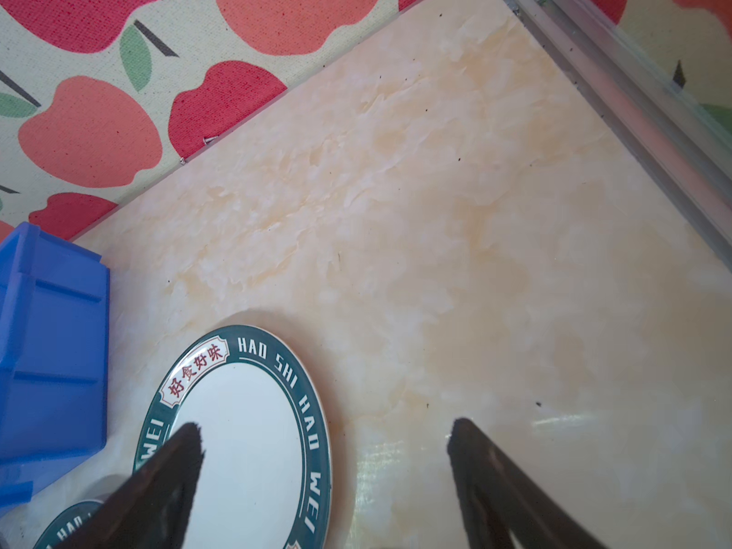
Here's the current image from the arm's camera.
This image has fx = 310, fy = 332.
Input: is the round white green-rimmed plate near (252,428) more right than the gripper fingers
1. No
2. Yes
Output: 1
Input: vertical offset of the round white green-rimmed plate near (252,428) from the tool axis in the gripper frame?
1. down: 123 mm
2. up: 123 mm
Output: 1
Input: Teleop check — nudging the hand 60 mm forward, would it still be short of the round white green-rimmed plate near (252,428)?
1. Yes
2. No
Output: 1
